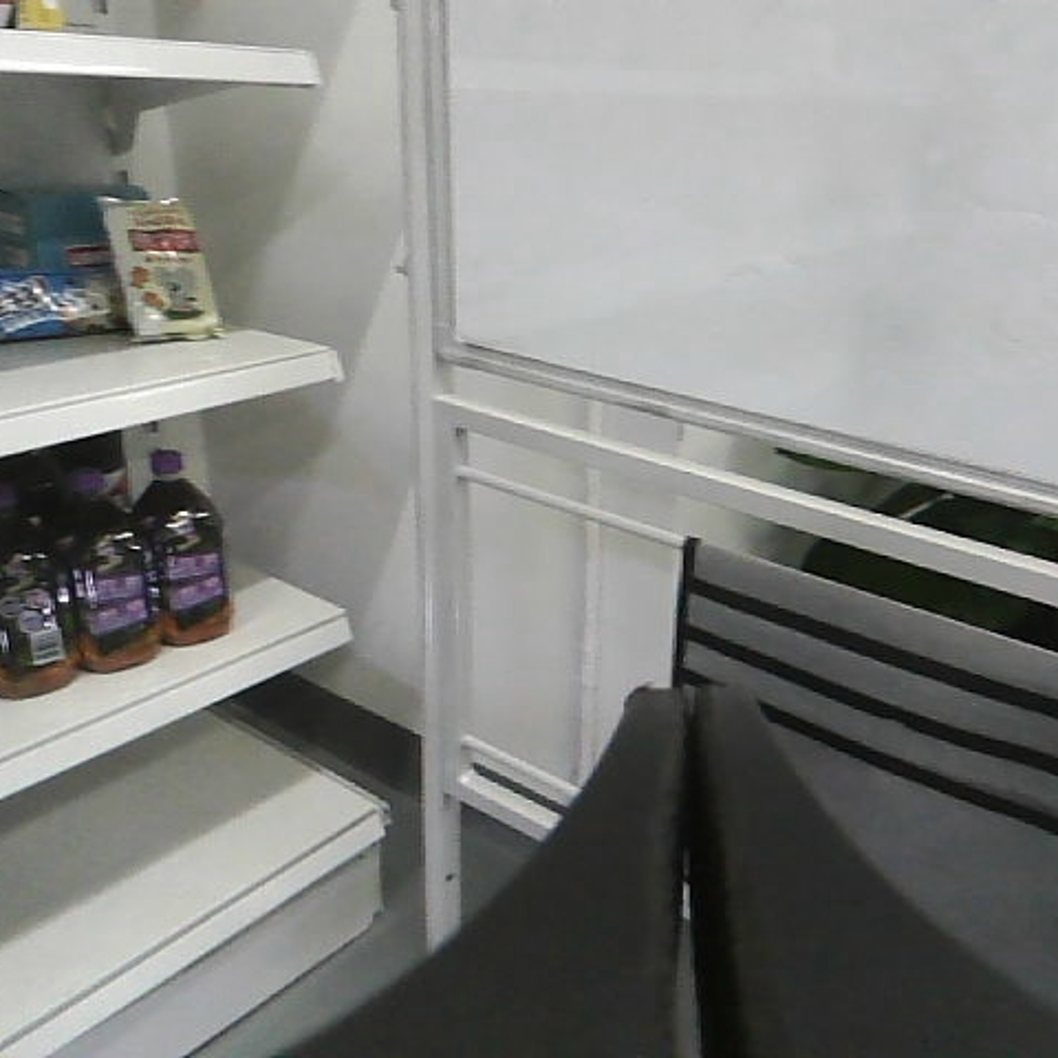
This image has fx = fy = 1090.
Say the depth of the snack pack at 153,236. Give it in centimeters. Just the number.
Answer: 115.6
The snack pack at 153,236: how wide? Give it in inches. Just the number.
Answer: 3.3
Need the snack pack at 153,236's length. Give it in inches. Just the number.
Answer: 5.9
